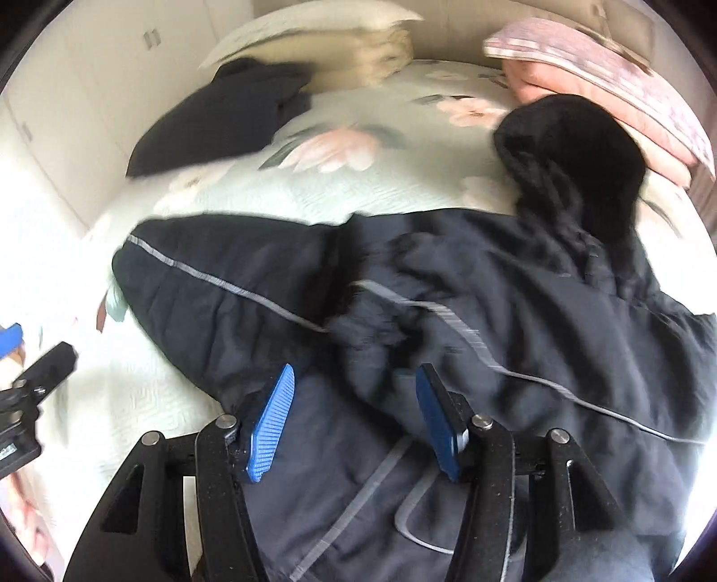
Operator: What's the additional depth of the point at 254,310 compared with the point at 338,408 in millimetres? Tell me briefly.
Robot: Something like 51 mm.
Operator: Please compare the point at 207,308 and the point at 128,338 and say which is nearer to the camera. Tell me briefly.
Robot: Closer: the point at 207,308
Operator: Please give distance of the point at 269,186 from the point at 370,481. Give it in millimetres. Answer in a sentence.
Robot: That's roughly 378 mm.
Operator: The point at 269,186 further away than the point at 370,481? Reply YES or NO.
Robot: YES
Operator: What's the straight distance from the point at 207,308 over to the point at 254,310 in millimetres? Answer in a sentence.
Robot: They're about 53 mm apart.
